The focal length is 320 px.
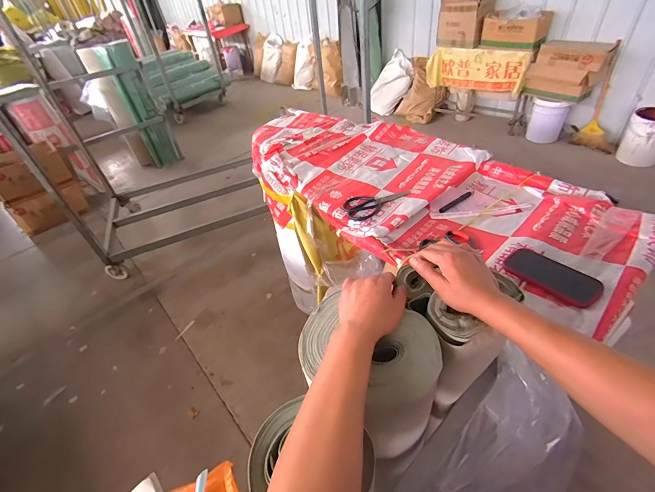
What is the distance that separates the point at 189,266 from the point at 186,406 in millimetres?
971

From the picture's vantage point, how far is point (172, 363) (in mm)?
1728

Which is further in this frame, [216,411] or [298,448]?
[216,411]

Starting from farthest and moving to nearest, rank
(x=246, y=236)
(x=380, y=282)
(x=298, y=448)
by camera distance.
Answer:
(x=246, y=236), (x=380, y=282), (x=298, y=448)

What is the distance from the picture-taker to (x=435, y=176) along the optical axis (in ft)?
3.276

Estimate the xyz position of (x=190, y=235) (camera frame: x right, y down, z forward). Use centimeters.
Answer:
(-95.3, -7.1, 228.2)

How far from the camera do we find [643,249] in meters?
0.663

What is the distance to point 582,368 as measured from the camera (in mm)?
354

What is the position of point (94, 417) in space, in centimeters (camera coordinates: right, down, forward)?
(-111.4, 81.8, 158.1)

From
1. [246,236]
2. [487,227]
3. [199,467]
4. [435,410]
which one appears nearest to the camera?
[435,410]

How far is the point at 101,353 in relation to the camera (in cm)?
183.8

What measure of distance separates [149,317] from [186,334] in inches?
13.08

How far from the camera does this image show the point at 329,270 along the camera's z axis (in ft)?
3.521

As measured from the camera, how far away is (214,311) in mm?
1959

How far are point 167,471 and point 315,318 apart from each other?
1329mm

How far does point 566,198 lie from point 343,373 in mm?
839

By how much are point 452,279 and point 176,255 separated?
2175 millimetres

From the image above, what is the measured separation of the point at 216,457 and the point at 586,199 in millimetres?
1613

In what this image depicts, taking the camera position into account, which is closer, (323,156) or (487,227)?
(487,227)

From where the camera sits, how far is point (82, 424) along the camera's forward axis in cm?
156.7

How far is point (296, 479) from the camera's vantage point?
0.286 m

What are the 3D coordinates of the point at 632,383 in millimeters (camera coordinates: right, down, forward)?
(304, 136, 322)
